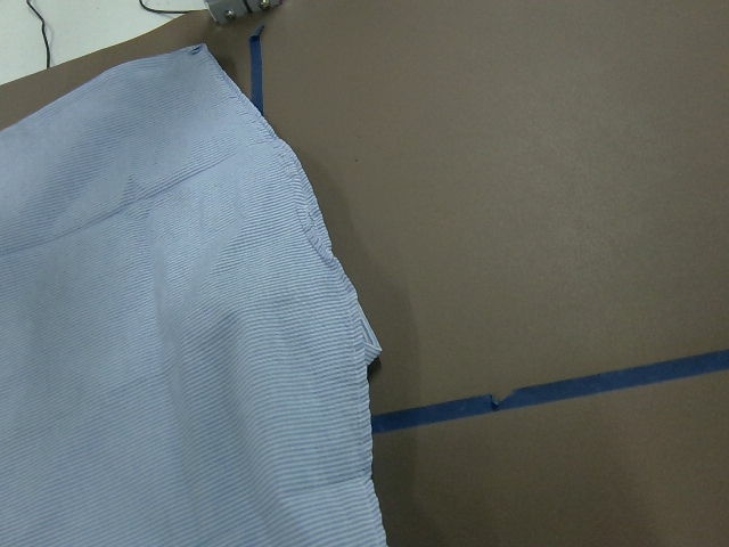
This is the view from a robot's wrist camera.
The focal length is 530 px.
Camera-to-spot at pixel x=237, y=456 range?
The spot at pixel x=237, y=456 sits about 29.3 cm away.

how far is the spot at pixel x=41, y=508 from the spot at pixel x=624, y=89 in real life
Looks like 45.8 cm.

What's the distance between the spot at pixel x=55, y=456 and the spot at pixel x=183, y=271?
14.2 cm or so.

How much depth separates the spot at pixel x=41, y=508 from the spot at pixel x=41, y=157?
I'd say 12.3 cm.

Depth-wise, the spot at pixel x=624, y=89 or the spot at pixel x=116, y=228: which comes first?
Pretty sure it's the spot at pixel x=624, y=89.

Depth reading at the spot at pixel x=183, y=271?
Somewhere near 35.9 cm.

